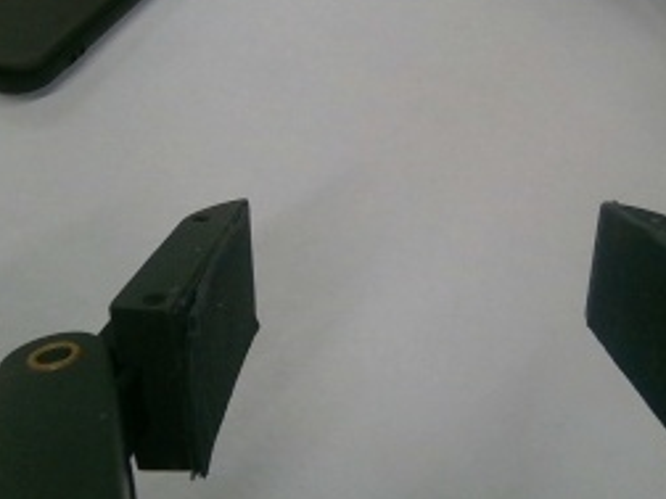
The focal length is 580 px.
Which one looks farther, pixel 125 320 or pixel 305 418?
pixel 305 418

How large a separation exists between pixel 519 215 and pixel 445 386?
76 millimetres

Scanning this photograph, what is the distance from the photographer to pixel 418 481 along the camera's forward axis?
157 millimetres

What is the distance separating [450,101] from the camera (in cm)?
22.6

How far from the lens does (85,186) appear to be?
165mm

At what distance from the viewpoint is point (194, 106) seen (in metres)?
0.19

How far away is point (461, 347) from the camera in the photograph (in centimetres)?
17.9

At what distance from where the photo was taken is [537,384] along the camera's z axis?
182 millimetres

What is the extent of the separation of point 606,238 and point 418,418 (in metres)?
0.09

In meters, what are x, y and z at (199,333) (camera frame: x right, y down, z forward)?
(-0.018, 0.011, 0.078)

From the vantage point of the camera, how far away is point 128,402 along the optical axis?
2.89 inches

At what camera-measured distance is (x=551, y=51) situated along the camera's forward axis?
0.26 meters

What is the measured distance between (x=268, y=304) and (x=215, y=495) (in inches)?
2.01

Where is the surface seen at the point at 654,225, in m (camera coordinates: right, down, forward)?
(0.052, -0.004, 0.090)

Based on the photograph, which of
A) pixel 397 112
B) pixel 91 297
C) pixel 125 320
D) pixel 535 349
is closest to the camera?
pixel 125 320

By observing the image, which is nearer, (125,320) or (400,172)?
(125,320)

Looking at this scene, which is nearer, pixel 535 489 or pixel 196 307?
pixel 196 307

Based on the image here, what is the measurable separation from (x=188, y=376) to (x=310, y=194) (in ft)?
0.38

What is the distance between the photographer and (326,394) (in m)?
0.16

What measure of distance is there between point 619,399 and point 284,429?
115 mm

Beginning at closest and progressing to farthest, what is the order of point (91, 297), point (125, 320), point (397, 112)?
point (125, 320) < point (91, 297) < point (397, 112)

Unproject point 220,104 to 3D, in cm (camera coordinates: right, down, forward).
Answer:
(-3.7, -4.8, 19.1)

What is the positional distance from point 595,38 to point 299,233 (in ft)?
0.66
